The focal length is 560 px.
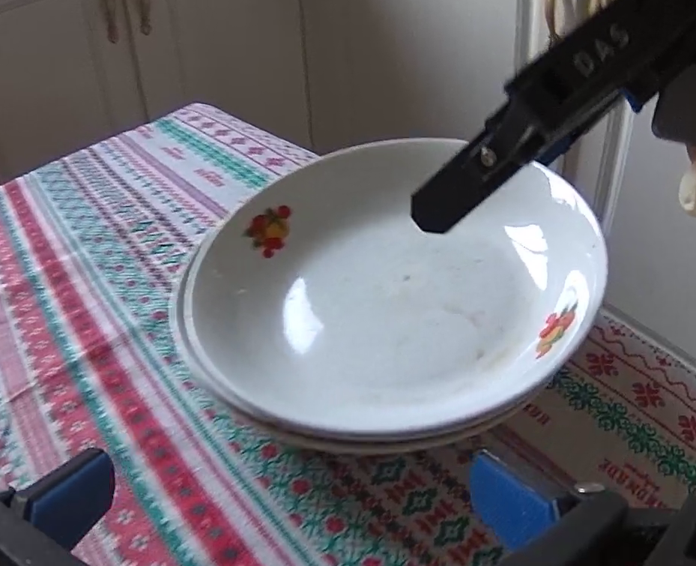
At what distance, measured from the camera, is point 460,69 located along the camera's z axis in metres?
0.855

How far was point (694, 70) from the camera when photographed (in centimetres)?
16.3

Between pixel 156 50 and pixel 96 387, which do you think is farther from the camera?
pixel 156 50

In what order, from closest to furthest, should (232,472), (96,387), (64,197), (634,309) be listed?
(232,472) → (96,387) → (64,197) → (634,309)

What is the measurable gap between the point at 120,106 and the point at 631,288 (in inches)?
36.94

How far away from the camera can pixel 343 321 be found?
0.854ft

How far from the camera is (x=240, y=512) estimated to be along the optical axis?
0.653 feet

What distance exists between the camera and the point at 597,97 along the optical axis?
14.3 centimetres

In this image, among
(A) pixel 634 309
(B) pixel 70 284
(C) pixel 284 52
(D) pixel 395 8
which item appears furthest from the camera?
(C) pixel 284 52

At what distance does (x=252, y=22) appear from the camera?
103.9 cm

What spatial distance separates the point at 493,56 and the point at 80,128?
727 mm

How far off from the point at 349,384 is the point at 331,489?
45 mm

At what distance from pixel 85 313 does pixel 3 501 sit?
9.03 inches

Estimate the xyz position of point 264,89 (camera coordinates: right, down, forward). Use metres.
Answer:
(-0.172, -0.418, 1.142)

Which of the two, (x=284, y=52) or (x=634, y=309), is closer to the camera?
(x=634, y=309)

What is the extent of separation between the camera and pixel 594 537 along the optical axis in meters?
0.073

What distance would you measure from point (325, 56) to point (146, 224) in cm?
86.4

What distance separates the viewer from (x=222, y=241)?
10.70 inches

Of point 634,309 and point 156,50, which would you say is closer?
point 634,309

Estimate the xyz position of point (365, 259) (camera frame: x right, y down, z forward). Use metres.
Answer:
(0.009, -0.012, 0.288)

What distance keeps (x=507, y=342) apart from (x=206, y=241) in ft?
0.489

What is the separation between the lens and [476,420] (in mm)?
176

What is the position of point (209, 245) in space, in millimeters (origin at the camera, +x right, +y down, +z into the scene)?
(-67, -19, 264)
